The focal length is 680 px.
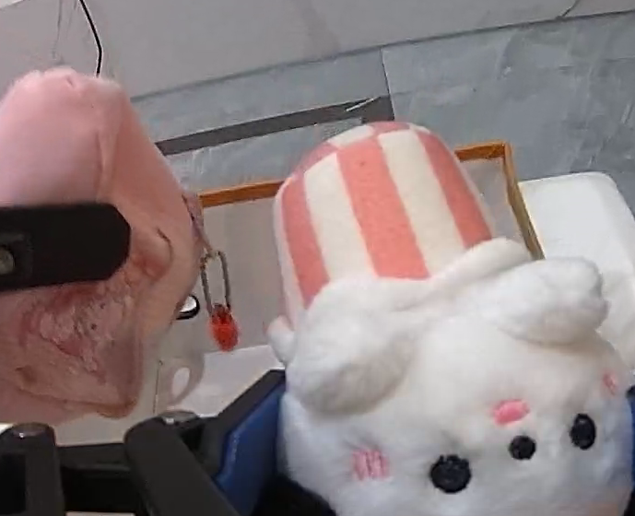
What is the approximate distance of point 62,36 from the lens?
1.381 metres

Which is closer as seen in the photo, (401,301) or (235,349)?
(401,301)

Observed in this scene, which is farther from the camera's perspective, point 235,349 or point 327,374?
point 235,349

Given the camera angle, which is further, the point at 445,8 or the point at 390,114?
the point at 445,8

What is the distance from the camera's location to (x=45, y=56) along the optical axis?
1.410 metres

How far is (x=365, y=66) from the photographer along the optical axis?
4.552 feet

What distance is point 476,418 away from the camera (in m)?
0.107

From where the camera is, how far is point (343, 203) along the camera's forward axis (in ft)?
0.444

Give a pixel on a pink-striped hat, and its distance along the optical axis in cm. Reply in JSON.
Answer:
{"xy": [383, 210], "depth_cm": 13.2}

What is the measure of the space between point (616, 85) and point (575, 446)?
123.7 cm

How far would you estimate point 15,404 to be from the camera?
0.170m

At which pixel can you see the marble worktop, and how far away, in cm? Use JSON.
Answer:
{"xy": [598, 220], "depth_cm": 41.0}

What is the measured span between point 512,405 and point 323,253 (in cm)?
4.6

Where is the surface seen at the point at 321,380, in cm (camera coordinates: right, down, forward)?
(0.0, 2.0, 11.2)

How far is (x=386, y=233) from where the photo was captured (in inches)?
5.10

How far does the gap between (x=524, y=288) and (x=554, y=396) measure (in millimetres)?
19

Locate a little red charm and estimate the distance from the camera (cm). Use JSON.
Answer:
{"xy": [224, 327], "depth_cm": 37.5}

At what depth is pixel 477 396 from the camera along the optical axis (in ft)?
0.356

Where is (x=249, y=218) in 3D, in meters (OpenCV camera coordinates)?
(-0.033, -0.018, 0.329)

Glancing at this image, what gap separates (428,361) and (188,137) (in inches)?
50.26
